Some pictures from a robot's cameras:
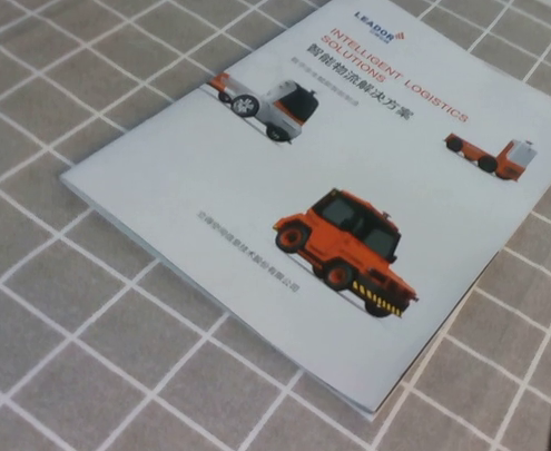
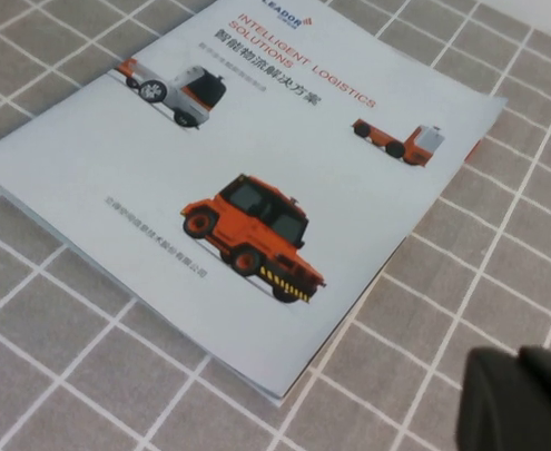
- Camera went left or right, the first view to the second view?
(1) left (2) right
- 2
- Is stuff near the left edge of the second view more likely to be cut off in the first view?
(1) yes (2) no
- 2
